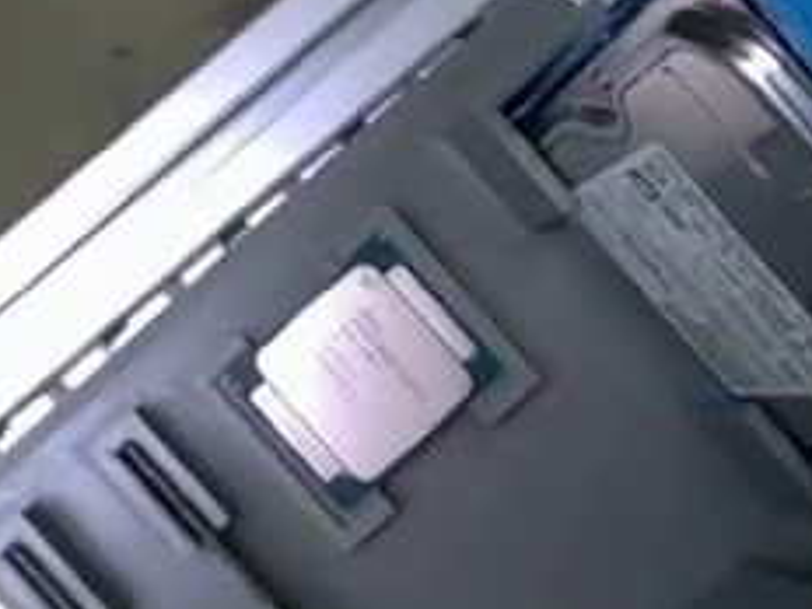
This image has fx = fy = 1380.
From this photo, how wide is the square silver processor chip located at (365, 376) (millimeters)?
roughly 49 millimeters
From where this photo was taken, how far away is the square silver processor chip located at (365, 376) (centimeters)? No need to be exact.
roughly 33 centimeters
